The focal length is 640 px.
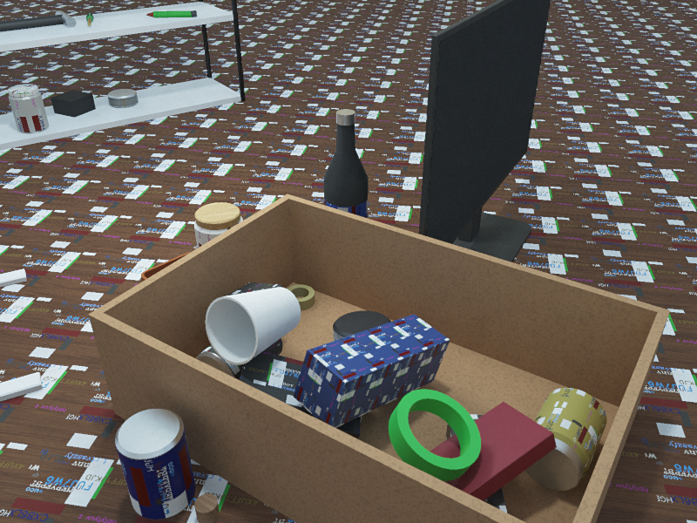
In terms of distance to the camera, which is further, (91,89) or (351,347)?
(91,89)

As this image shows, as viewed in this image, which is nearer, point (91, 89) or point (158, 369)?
point (158, 369)

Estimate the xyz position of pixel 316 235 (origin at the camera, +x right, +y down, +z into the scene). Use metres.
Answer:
(-0.053, -0.043, 1.059)

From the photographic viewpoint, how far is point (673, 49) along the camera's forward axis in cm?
256.2

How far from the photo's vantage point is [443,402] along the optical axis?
2.407 feet

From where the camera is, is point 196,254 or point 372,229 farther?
point 372,229

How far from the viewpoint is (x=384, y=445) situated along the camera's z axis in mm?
825

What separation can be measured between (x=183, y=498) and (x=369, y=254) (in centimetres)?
45.5

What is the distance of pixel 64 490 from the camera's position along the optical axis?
77.1 cm

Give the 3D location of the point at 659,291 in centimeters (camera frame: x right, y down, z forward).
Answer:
(54.9, 5.3, 112.5)

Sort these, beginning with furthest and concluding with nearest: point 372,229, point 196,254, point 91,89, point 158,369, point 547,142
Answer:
point 91,89 → point 547,142 → point 372,229 → point 196,254 → point 158,369

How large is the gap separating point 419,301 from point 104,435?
1.610 feet

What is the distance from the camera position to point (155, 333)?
88.1 cm

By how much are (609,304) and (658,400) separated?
0.188 metres

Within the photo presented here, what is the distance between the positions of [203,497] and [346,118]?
59.5 centimetres

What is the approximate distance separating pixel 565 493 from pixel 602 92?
1.660 m

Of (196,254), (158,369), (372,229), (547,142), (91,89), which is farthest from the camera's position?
(91,89)

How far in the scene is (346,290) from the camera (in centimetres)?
107.9

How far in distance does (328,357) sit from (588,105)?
156.6cm

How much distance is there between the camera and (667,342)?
1007 millimetres

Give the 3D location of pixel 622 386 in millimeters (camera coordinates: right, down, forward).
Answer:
(372, 170, 866)

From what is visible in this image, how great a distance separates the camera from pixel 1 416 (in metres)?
0.874

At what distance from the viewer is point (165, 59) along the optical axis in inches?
95.88
